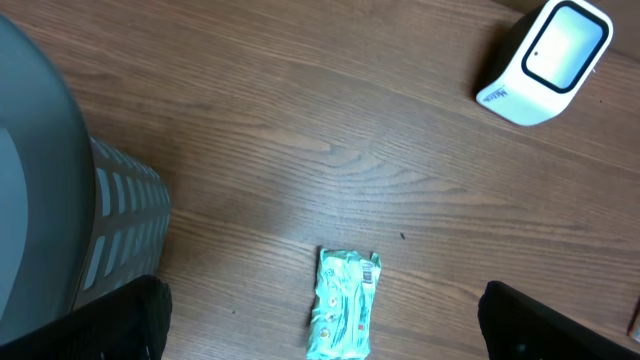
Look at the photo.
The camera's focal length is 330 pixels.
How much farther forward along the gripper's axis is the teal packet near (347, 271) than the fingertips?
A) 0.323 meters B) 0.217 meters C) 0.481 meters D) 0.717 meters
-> B) 0.217 meters
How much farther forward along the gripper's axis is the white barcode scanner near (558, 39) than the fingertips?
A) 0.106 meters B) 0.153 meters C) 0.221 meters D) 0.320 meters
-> D) 0.320 meters
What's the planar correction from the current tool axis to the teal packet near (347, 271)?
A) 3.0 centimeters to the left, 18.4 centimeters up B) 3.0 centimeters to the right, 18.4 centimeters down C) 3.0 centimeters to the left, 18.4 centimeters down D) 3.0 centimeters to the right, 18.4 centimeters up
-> B) 3.0 centimeters to the right, 18.4 centimeters down
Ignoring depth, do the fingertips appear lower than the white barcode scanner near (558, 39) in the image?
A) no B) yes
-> B) yes
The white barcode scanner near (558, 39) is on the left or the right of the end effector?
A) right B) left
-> A) right
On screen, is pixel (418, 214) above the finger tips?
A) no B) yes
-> B) yes
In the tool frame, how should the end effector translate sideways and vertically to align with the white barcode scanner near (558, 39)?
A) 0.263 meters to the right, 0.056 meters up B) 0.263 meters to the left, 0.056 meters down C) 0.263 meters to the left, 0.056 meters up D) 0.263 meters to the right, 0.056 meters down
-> A) 0.263 meters to the right, 0.056 meters up
